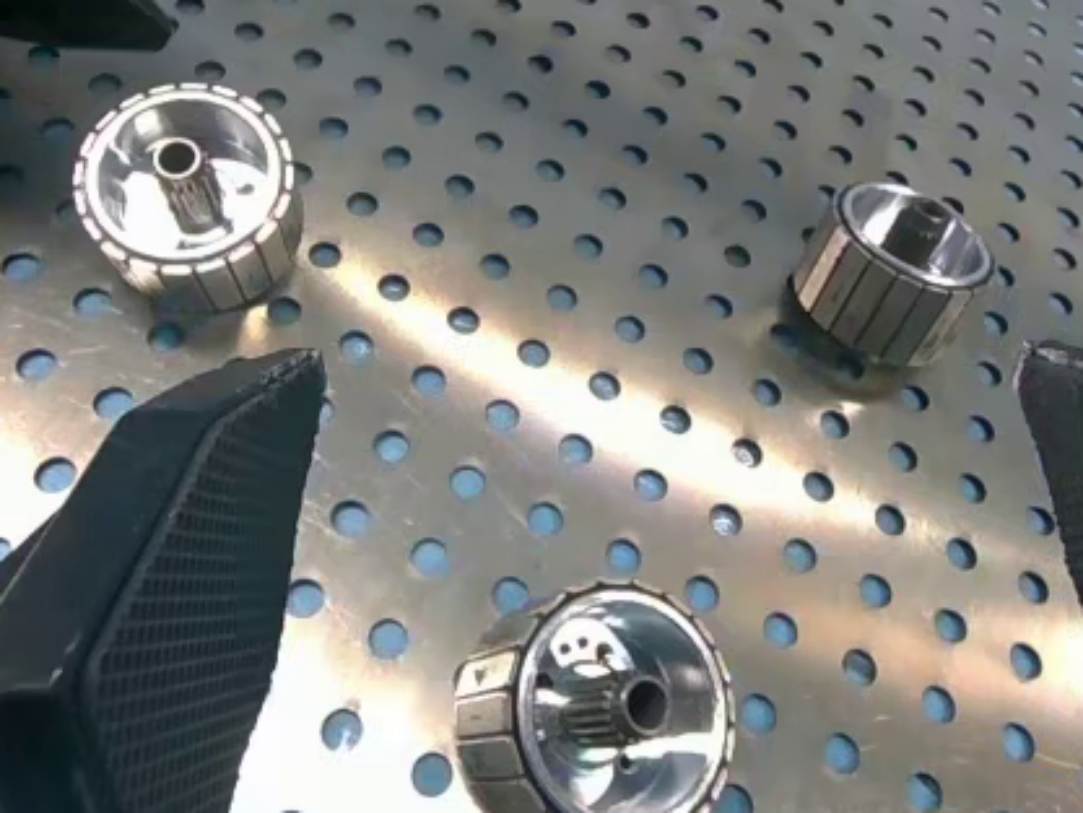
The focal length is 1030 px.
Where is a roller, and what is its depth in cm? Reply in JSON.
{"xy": [601, 712], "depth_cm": 14.1}
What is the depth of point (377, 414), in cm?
18.8
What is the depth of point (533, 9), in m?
0.269
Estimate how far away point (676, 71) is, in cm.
26.8
